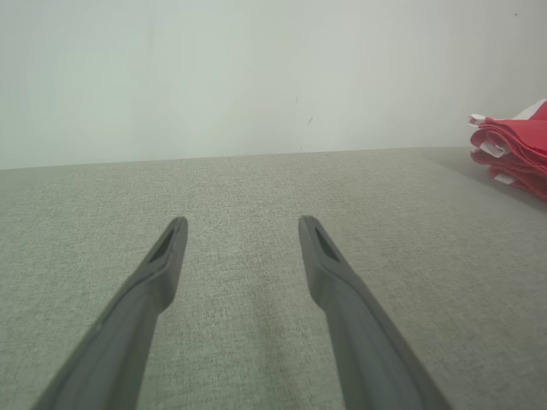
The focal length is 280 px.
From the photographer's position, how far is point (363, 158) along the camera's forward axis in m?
0.385

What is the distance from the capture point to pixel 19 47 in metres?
0.354

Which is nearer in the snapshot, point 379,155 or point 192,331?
point 192,331

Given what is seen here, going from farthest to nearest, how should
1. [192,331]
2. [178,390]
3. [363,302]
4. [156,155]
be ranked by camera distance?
[156,155] → [192,331] → [178,390] → [363,302]

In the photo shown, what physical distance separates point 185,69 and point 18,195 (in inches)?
12.23

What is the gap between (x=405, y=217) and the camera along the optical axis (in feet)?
0.814

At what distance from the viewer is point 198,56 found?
0.436 metres

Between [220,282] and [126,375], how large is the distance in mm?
110

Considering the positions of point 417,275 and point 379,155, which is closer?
point 417,275

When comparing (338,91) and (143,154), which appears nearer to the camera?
(143,154)

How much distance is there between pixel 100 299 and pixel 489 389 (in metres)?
0.208

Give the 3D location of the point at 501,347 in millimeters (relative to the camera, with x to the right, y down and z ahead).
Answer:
(124, 78, 155)

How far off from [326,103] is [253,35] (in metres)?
0.179

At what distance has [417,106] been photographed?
1.972 ft

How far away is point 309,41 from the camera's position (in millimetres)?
476

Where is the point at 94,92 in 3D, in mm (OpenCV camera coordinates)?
(-283, -180, 413)

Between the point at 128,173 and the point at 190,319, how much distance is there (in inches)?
8.12

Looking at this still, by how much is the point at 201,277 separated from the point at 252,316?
41 mm

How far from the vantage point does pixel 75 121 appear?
0.423 metres

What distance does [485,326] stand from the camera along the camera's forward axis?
0.541 ft

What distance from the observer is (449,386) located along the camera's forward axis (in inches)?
5.32

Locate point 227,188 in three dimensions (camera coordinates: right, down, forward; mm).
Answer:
(-43, -16, 264)

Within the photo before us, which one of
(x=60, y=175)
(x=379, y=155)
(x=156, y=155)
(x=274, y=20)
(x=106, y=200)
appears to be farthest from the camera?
(x=156, y=155)
